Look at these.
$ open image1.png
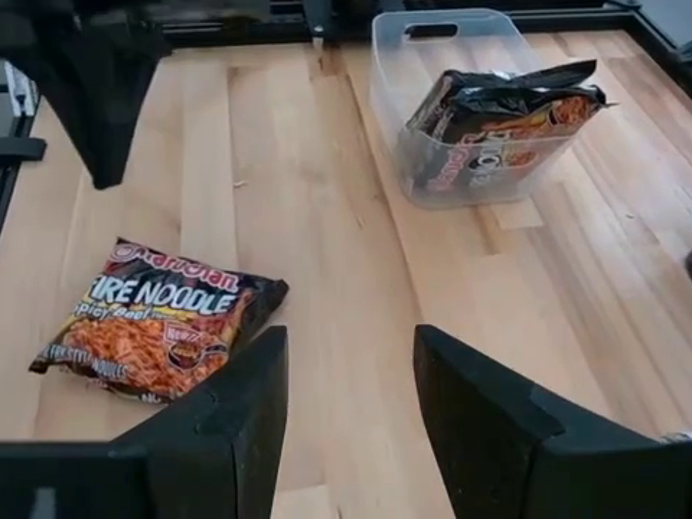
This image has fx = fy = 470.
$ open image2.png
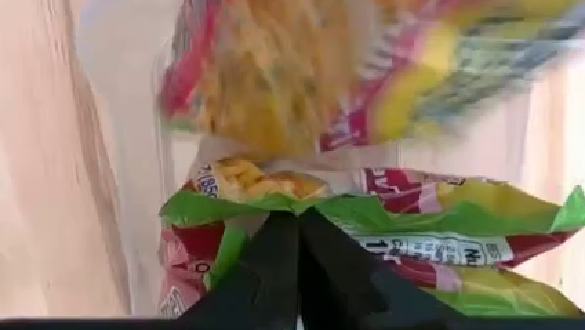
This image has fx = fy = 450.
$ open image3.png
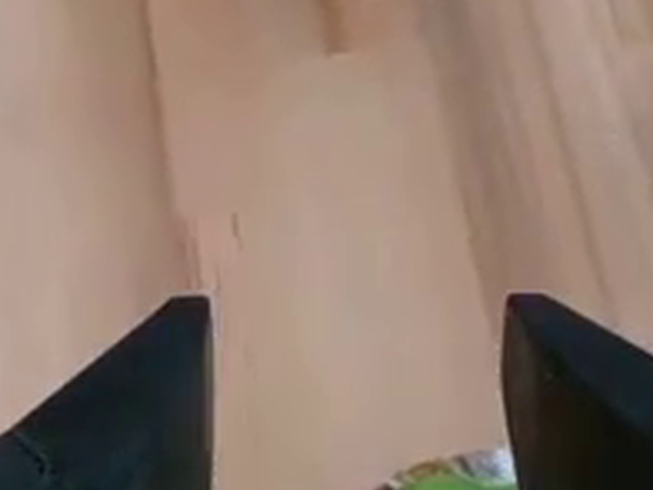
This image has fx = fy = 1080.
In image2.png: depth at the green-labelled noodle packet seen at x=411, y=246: 5 inches.
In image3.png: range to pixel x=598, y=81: 18 inches.
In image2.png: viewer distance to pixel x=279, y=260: 3 inches.
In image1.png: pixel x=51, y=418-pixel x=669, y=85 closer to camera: Pixel x=51, y=418.
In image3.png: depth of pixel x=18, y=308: 15 inches.
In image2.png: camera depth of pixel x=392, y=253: 5 inches.
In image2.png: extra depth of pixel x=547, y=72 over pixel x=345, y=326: 6 inches.
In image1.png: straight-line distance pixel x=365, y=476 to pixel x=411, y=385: 3 inches.
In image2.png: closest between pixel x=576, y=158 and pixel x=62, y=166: Pixel x=62, y=166.
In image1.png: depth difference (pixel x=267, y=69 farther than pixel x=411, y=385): 8 inches.
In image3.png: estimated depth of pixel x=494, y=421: 16 inches.
